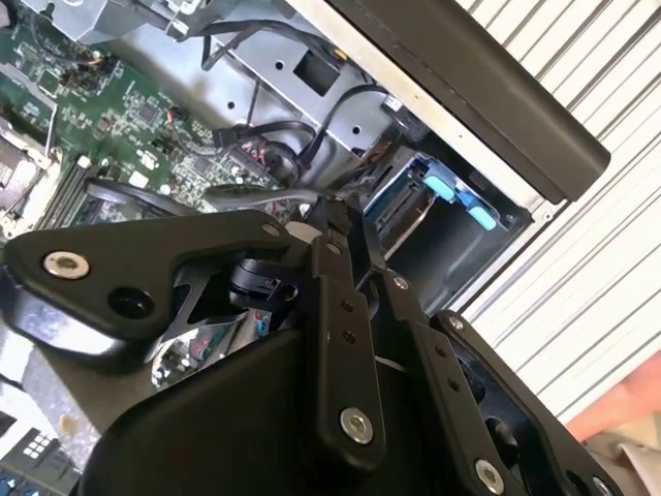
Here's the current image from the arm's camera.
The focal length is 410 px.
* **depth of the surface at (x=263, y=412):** 6.7 centimetres.
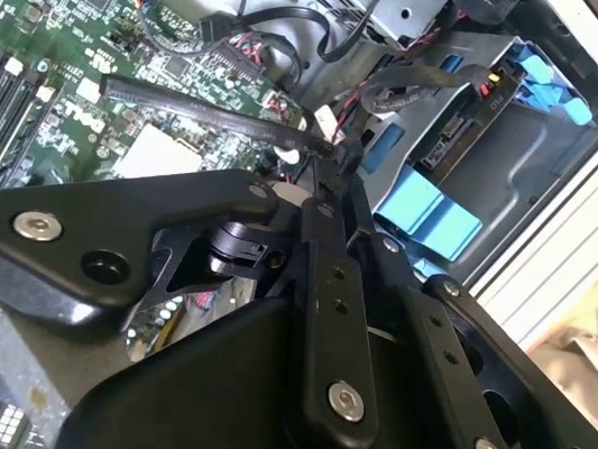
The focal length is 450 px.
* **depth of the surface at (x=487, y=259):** 22.6 centimetres.
